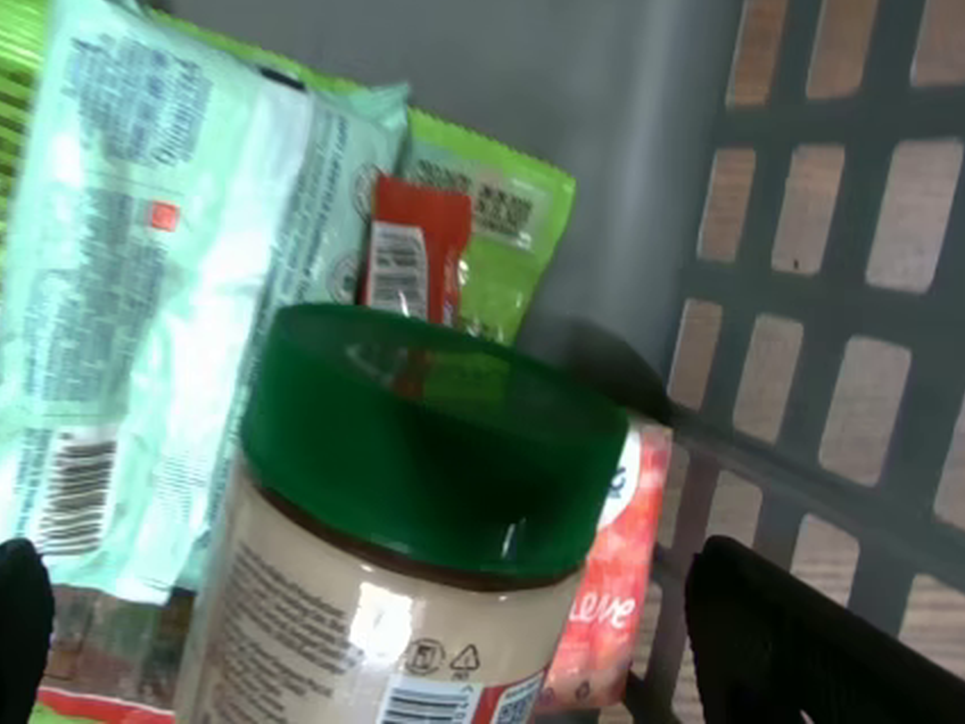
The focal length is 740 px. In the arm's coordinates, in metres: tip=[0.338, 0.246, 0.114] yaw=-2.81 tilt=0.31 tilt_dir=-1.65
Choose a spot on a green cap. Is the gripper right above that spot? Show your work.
Green cap: at (424, 438)
Spot straight below the gripper: (355, 533)
Offset right in the picture ≈ 0.010 m
Offset up in the picture ≈ 0.014 m
Picture right, in the arm's axes = (cos(yaw), sin(yaw)) = (cos(-2.81), sin(-2.81)) = (-0.946, -0.326)
Picture up, in the arm's axes = (-sin(yaw), cos(yaw)) = (0.326, -0.946)
Move = offset right × picture right + offset up × picture up = 0.010 × (-0.946, -0.326) + 0.014 × (0.326, -0.946) = (-0.005, -0.017) m
Goal = tip + move = (0.338, 0.246) + (-0.005, -0.017) = (0.333, 0.229) m
Length of the move = √((-0.005)² + (-0.017)²) = 0.018 m
Lined up (within 0.02 m)? 0.018 < 0.02, so yes
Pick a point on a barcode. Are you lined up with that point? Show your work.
Barcode: at (399, 247)
Spot straight below the gripper: (355, 533)
Offset right in the picture ≈ 0.017 m
Offset up in the picture ≈ 0.037 m
Picture right, in the arm's axes = (cos(yaw), sin(yaw)) = (cos(-2.81), sin(-2.81)) = (-0.946, -0.326)
Picture up, in the arm's axes = (-sin(yaw), cos(yaw)) = (0.326, -0.946)
Move = offset right × picture right + offset up × picture up = 0.017 × (-0.946, -0.326) + 0.037 × (0.326, -0.946) = (-0.004, -0.041) m
Goal = tip + move = (0.338, 0.246) + (-0.004, -0.041) = (0.334, 0.205) m
Length of the move = √((-0.004)² + (-0.041)²) = 0.041 m
Lined up (within 0.02 m)? 0.041 ≥ 0.02, so no
